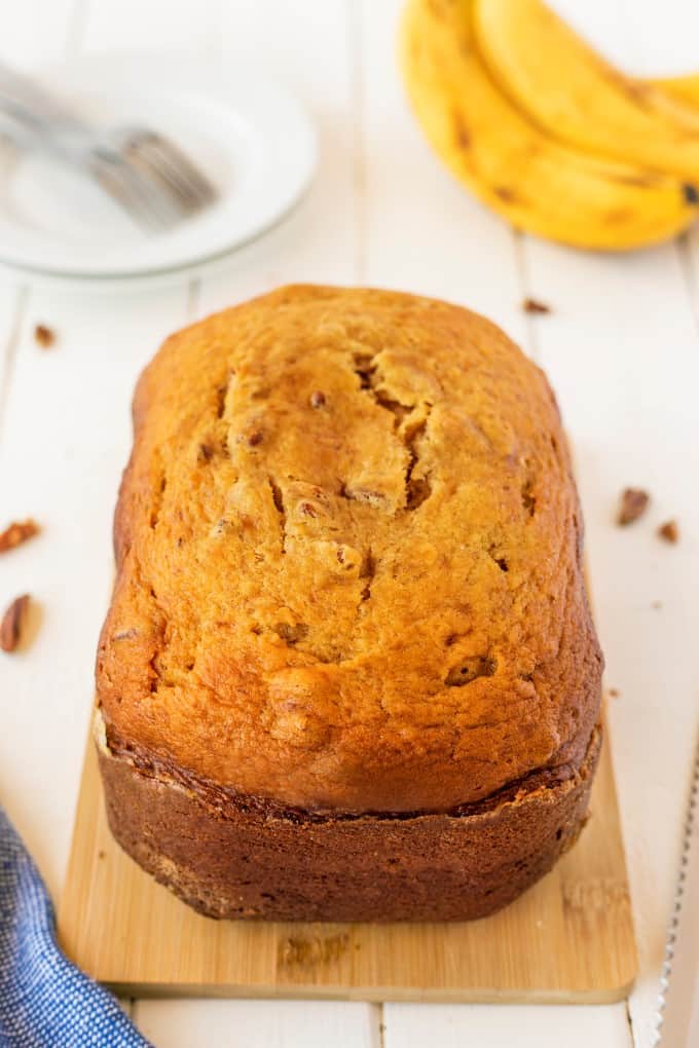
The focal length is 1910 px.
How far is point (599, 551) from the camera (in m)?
0.628
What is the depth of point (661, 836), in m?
0.552
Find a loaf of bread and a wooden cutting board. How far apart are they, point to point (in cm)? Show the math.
Loaf of bread: at (346, 616), depth ≈ 49.1 cm
Wooden cutting board: at (357, 959), depth ≈ 51.8 cm
Difference across the image ≈ 9.5 cm
Depth difference = 51.8 - 49.1 = 2.7 cm
Straight-line distance = √(difference across the image² + depth difference²) = √(9.5² + 2.7²) = 9.9 cm
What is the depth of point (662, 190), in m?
0.707
